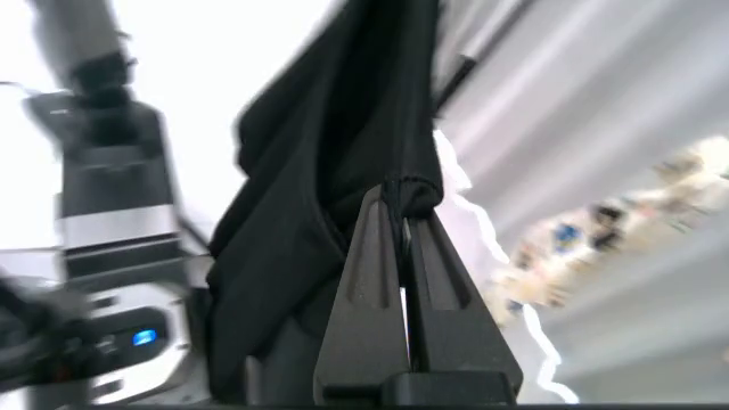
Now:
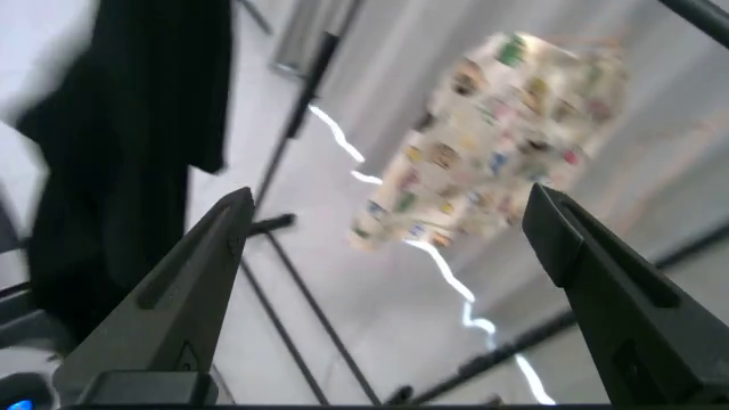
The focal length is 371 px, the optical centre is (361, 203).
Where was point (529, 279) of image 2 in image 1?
[632, 359]
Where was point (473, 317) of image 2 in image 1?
[554, 380]
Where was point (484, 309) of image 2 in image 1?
[570, 375]
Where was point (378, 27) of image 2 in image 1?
[514, 56]
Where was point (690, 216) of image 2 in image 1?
out of view
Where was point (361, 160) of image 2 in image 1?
[466, 185]
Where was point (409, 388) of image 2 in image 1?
out of view
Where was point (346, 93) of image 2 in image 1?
[465, 117]
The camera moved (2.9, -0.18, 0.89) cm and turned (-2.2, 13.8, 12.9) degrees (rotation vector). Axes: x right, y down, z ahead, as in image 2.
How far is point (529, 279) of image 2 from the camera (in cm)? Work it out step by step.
In image 1: (632, 359)
Lens distortion: small
Corrected for the turn = (632, 359) rotated by (2.2, -13.8, -12.9) degrees = (533, 277)
Disparity in x = 533 - 529 = 4 px, too small to triangulate
Estimated depth: about 133.2 cm
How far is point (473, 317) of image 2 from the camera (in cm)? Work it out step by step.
In image 1: (554, 380)
Lens distortion: small
Corrected for the turn = (554, 380) rotated by (2.2, -13.8, -12.9) degrees = (478, 314)
Disparity in x = 478 - 473 = 5 px, too small to triangulate
Estimated depth: about 149.4 cm
